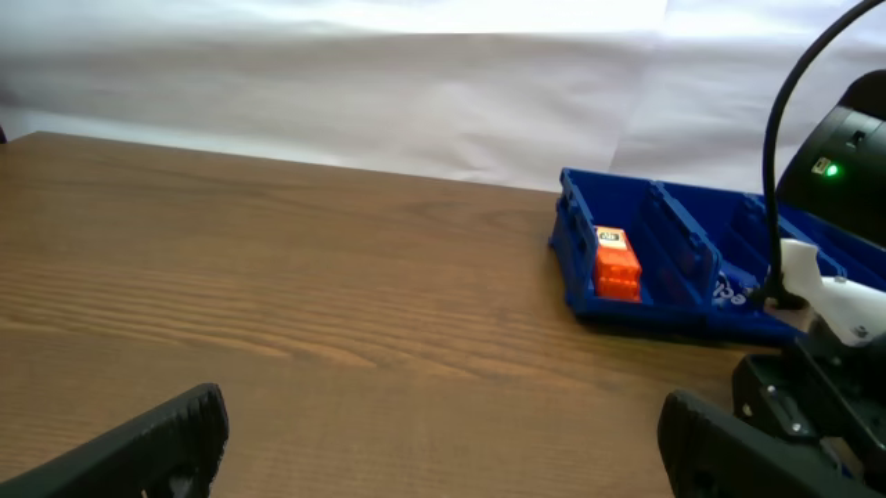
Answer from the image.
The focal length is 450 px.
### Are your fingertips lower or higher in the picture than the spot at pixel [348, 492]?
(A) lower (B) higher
B

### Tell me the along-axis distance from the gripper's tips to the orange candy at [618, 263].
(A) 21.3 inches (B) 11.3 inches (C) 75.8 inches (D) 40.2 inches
B

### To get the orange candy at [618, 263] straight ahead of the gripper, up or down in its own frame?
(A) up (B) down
B

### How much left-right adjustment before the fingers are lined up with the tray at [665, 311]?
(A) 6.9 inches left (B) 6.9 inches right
B

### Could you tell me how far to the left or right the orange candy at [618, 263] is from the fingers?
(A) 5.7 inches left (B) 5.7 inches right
B

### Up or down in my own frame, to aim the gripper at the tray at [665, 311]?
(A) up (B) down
B

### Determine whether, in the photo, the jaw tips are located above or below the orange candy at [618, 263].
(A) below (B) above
A

